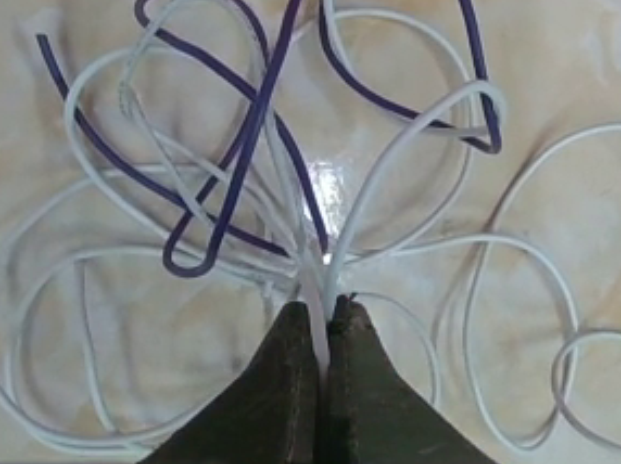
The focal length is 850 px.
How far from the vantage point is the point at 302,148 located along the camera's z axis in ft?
0.626

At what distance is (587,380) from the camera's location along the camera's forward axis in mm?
225

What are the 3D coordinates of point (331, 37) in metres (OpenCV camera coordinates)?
(0.005, -0.044, 0.191)

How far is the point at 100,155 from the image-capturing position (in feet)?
0.574

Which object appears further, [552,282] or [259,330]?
[552,282]

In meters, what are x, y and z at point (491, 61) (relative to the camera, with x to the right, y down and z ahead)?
(0.045, -0.042, 0.207)

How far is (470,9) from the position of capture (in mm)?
204

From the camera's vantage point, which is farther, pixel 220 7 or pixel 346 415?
pixel 220 7

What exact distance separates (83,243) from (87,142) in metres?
0.021

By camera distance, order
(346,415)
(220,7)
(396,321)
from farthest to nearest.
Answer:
1. (396,321)
2. (220,7)
3. (346,415)

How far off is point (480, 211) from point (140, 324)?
87 mm

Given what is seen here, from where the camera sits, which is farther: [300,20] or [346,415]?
[300,20]

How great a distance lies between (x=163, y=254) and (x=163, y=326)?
0.051 ft

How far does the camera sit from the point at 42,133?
0.560 feet

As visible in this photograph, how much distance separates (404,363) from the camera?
0.205 metres

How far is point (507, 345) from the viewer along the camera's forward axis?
215 millimetres

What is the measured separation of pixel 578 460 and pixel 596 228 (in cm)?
6.2

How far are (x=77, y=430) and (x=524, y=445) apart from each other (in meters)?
0.111

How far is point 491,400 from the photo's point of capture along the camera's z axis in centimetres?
21.4

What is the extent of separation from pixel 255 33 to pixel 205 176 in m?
0.033

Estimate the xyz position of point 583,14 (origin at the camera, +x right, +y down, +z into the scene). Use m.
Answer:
(0.070, -0.056, 0.216)

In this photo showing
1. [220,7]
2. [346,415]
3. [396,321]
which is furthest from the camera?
[396,321]

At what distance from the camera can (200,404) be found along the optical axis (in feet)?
0.612
